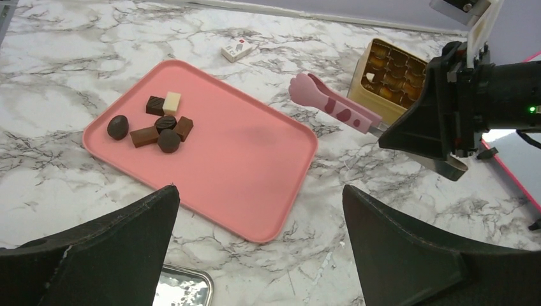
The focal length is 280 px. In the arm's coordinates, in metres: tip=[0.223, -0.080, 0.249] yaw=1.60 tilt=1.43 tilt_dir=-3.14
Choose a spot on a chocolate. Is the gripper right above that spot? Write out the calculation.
Chocolate: pixel (117, 127)
Where the gripper would land: (222, 270)
Gap right in the picture ≈ -0.164 m
Gap up in the picture ≈ 0.175 m
Picture right, in the arm's axes = (cos(yaw), sin(yaw)) = (cos(1.60), sin(1.60)) = (-0.029, 1.000)
Picture up, in the arm's axes = (-sin(yaw), cos(yaw)) = (-1.000, -0.029)
Move = gap right × picture right + gap up × picture up = -0.164 × (-0.029, 1.000) + 0.175 × (-1.000, -0.029) = (-0.170, -0.169) m
Target = tip + move = (0.223, -0.080) + (-0.170, -0.169) = (0.053, -0.249) m
Distance to move = √((-0.170)² + (-0.169)²) = 0.240 m
Lined up (within 0.02 m)? 0.240 ≥ 0.02, so no
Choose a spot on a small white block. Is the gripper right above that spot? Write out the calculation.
Small white block: pixel (171, 101)
Where the gripper would land: (222, 270)
Gap right in the picture ≈ -0.103 m
Gap up in the picture ≈ 0.239 m
Picture right, in the arm's axes = (cos(yaw), sin(yaw)) = (cos(1.60), sin(1.60)) = (-0.029, 1.000)
Picture up, in the arm's axes = (-sin(yaw), cos(yaw)) = (-1.000, -0.029)
Move = gap right × picture right + gap up × picture up = -0.103 × (-0.029, 1.000) + 0.239 × (-1.000, -0.029) = (-0.236, -0.110) m
Target = tip + move = (0.223, -0.080) + (-0.236, -0.110) = (-0.013, -0.190) m
Distance to move = √((-0.236)² + (-0.110)²) = 0.260 m
Lined up (within 0.02 m)? 0.260 ≥ 0.02, so no
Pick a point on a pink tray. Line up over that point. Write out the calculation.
Pink tray: pixel (235, 169)
Where the gripper would land: (222, 270)
Gap right in the picture ≈ 0.006 m
Gap up in the picture ≈ 0.143 m
Picture right, in the arm's axes = (cos(yaw), sin(yaw)) = (cos(1.60), sin(1.60)) = (-0.029, 1.000)
Picture up, in the arm's axes = (-sin(yaw), cos(yaw)) = (-1.000, -0.029)
Move = gap right × picture right + gap up × picture up = 0.006 × (-0.029, 1.000) + 0.143 × (-1.000, -0.029) = (-0.143, 0.002) m
Target = tip + move = (0.223, -0.080) + (-0.143, 0.002) = (0.080, -0.078) m
Distance to move = √((-0.143)² + 0.002²) = 0.143 m
Lined up to begin with (within 0.02 m)? 0.143 ≥ 0.02, so no
